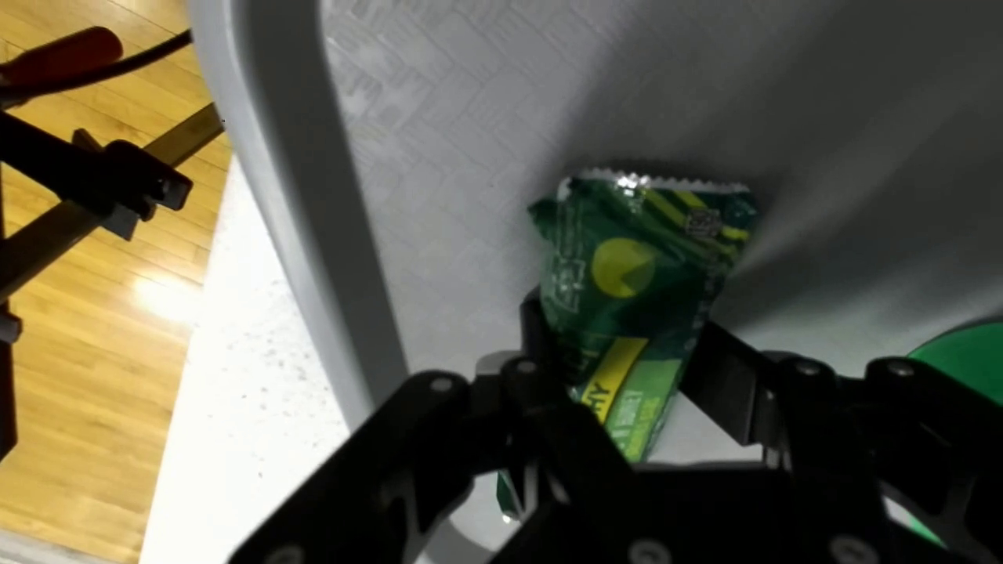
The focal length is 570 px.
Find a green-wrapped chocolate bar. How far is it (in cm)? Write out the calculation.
Location: (646, 233)
Opposite edges: (546, 259), (700, 330)
Size in the image = √((700 − 546)² + (330 − 259)²) = 170 px
Real size ≈ 4.2 cm
Depth = focal length × real size / size in the image = 570 × 4.2 / 170 = 14.1 cm
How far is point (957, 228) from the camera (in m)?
0.141
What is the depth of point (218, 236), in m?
0.172
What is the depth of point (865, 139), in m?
0.130
